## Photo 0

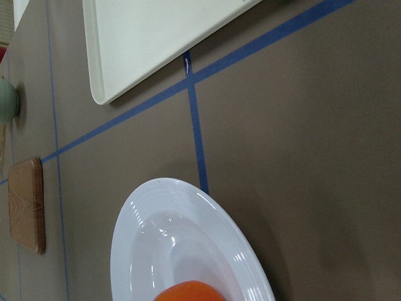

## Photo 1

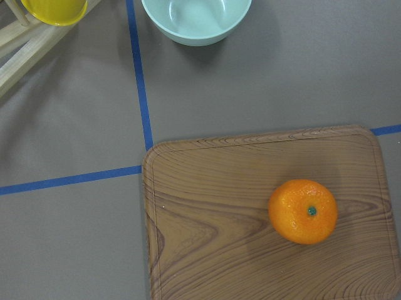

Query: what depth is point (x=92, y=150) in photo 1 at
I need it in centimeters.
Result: 37.0 cm
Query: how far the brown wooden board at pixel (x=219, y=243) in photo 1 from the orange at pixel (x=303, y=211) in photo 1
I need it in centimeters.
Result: 10.3 cm
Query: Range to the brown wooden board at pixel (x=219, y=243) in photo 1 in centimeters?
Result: 33.9 cm
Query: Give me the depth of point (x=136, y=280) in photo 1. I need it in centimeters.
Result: 34.4 cm
